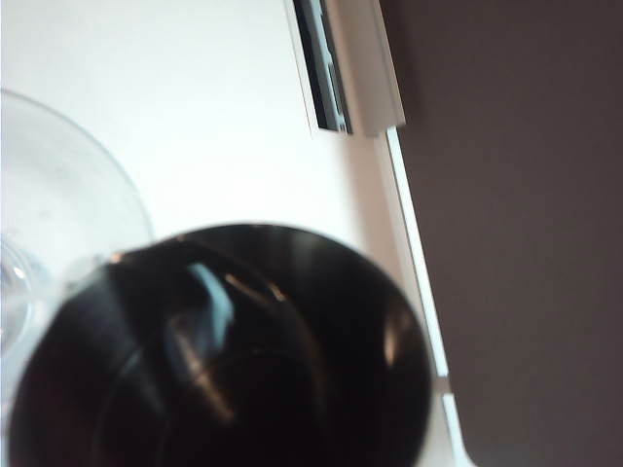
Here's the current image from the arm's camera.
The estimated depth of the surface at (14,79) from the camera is 27.3 centimeters.
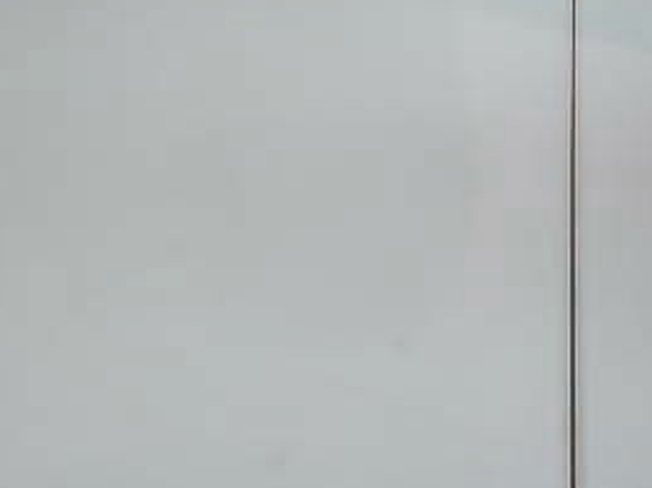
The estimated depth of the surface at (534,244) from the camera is 30.0 centimeters.
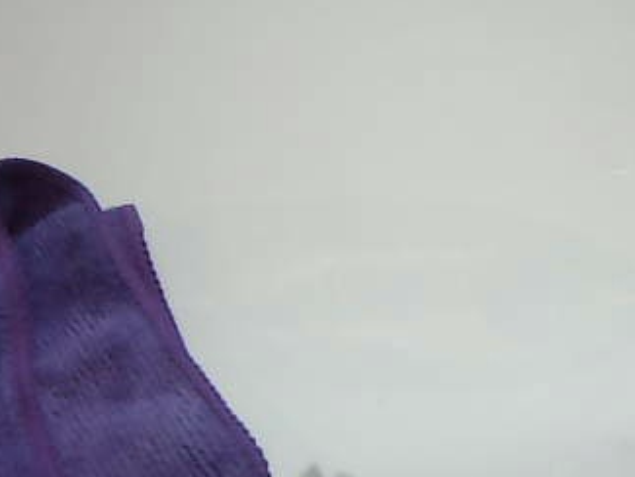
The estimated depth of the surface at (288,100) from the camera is 35.3 centimeters.
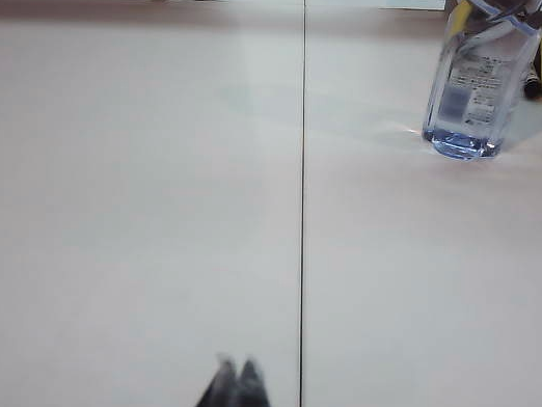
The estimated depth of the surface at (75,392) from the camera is 21.5 centimeters.
